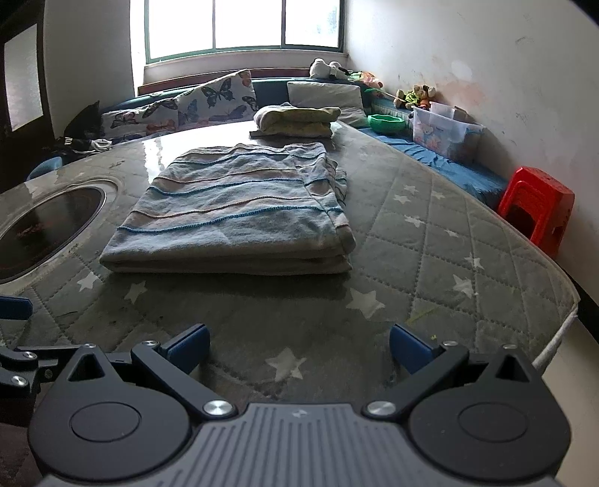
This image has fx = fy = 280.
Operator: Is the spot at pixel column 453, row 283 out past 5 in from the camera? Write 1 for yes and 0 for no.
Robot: 1
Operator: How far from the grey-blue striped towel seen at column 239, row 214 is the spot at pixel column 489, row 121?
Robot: About 71.1 in apart.
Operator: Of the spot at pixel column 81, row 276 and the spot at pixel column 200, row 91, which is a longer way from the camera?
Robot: The spot at pixel column 200, row 91, it's more distant.
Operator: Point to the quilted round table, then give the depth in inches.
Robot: column 431, row 240, 9.6 in
